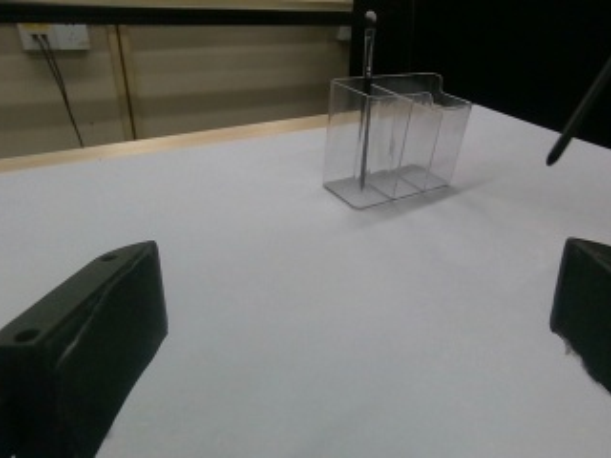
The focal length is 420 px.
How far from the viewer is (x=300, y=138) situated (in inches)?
20.03

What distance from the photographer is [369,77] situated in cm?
36.6

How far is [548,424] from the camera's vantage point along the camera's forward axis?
0.199 metres

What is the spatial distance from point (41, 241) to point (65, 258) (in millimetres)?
32

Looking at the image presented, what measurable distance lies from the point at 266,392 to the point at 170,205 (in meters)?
0.203

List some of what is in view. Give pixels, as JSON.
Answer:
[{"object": "clear organiser", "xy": [396, 138]}]

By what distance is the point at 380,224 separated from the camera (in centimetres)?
35.1

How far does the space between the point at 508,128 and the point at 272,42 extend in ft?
3.991

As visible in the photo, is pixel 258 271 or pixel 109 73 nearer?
pixel 258 271

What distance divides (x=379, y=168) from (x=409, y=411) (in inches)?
8.24

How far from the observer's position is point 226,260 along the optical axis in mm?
295

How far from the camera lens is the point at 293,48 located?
1.649 meters

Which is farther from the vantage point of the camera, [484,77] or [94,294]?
[484,77]

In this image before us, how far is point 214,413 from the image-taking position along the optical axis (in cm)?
19.5

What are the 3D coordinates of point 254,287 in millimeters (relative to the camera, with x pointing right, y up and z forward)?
(-33, -38, 273)

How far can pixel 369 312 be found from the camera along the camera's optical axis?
0.853 ft

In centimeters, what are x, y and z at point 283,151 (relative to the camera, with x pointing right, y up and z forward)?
(-2.5, 8.7, 47.0)

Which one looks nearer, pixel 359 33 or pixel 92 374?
pixel 92 374
